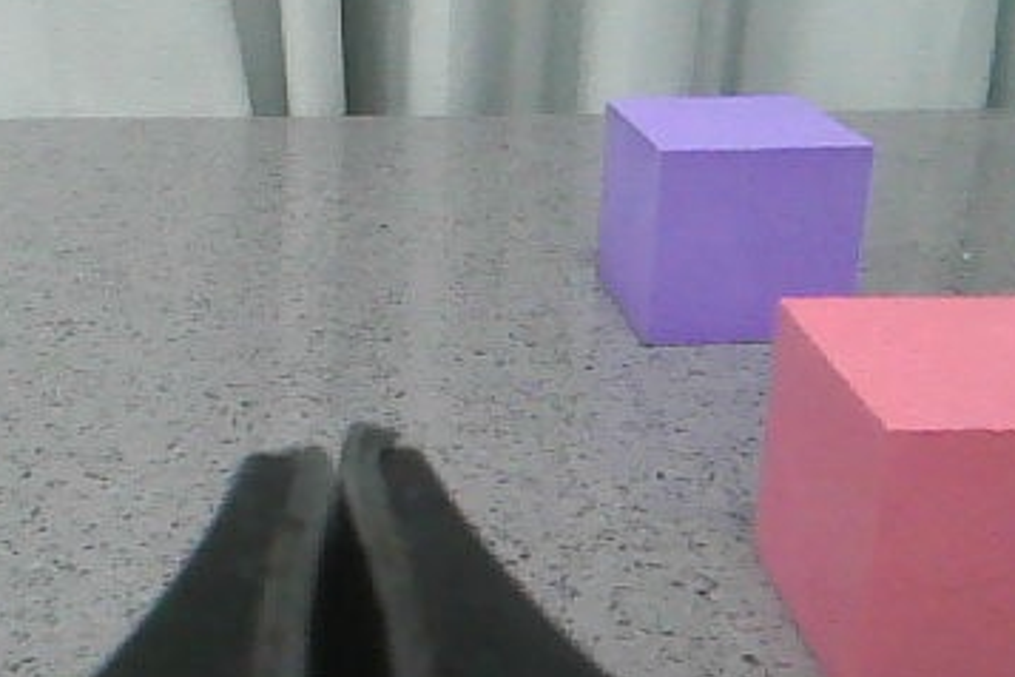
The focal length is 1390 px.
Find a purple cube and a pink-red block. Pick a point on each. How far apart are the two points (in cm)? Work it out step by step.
Purple cube: at (734, 203), depth ≈ 39.4 cm
Pink-red block: at (993, 502), depth ≈ 23.7 cm
Offset in the image plane ≈ 5.2 cm
Depth offset = 39.4 - 23.7 = 15.7 cm
Total distance = sqrt(offset in the image plane^2 + depth offset^2) = sqrt(5.2^2 + 15.7^2) = 16.5 cm
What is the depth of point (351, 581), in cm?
10.2
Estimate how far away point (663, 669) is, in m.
0.265
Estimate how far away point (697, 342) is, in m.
0.409
